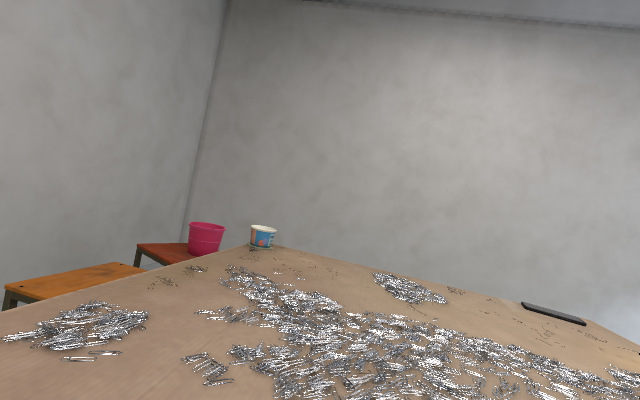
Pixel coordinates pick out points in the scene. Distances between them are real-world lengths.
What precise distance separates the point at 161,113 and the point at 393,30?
214.2 centimetres

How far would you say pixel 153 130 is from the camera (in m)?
2.392

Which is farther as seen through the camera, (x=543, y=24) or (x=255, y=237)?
(x=543, y=24)

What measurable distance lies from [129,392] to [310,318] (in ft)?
1.010

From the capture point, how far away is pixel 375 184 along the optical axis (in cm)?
268.5

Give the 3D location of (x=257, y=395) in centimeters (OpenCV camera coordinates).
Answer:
(-6.8, 21.1, 32.2)

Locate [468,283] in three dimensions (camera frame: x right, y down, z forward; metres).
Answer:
(1.257, 0.707, 2.526)

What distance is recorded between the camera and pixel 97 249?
6.924 feet

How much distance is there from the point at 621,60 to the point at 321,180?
102.07 inches

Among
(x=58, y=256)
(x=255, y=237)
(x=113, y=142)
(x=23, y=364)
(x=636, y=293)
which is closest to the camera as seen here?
(x=23, y=364)

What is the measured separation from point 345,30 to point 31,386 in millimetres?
3090

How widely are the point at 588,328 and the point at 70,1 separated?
2.726 meters

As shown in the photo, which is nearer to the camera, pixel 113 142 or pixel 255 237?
pixel 255 237

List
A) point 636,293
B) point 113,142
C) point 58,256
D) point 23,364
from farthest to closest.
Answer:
point 636,293 → point 113,142 → point 58,256 → point 23,364

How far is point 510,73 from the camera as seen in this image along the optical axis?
251.6cm

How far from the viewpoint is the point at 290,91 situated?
2.850 meters

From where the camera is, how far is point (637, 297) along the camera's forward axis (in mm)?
2312

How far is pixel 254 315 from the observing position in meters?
0.518

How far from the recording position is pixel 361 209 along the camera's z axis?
2.700 meters

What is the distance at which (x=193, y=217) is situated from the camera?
2.988 metres

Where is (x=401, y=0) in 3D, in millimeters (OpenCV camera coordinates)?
(706, -1728, 2585)

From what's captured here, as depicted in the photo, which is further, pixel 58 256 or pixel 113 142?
pixel 113 142

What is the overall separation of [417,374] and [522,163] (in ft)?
8.603
